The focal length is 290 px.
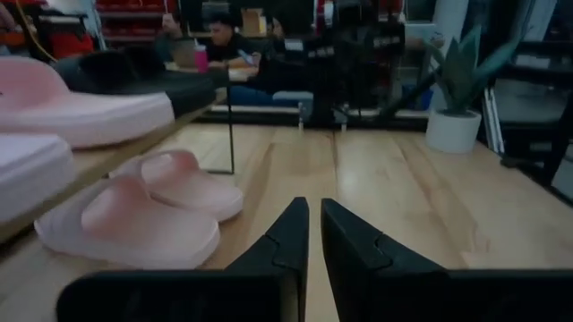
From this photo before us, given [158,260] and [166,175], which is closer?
[158,260]

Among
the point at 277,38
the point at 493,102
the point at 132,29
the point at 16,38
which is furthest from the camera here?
the point at 132,29

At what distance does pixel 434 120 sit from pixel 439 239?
36.1 cm

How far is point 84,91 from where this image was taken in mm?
298

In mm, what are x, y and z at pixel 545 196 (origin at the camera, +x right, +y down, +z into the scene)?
(401, 50, 447)

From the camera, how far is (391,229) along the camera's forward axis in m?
0.366

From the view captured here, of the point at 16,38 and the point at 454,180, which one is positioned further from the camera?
the point at 16,38

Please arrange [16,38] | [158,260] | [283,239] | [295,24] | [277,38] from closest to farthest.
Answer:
1. [283,239]
2. [158,260]
3. [277,38]
4. [295,24]
5. [16,38]

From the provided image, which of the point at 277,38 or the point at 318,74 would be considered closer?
the point at 318,74

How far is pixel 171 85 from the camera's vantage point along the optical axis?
324mm

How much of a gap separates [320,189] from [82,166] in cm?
32.5

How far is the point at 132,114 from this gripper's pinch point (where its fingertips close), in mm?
182

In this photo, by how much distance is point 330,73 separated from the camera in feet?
2.274

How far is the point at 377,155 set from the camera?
605mm

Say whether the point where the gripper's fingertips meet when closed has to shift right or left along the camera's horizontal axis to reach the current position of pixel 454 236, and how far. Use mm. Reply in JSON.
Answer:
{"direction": "right", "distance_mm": 194}

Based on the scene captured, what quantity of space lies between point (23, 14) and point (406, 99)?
3178 mm

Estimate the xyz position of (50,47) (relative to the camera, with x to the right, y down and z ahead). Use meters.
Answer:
(-2.123, -1.038, 2.557)

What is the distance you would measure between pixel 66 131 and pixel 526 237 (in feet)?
1.622

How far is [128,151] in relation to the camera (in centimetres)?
23.7

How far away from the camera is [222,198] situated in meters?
0.388

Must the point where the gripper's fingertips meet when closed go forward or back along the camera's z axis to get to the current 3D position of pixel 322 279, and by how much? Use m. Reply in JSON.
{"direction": "forward", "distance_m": 0.185}

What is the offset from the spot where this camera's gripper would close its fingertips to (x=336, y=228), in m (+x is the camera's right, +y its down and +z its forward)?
(0.004, 0.000, -0.026)

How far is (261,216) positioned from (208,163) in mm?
202

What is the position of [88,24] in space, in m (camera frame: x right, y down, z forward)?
(-1.905, -1.327, 2.724)

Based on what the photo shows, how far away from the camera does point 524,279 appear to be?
0.114 ft

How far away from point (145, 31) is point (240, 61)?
274.6cm

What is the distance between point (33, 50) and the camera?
8.103ft
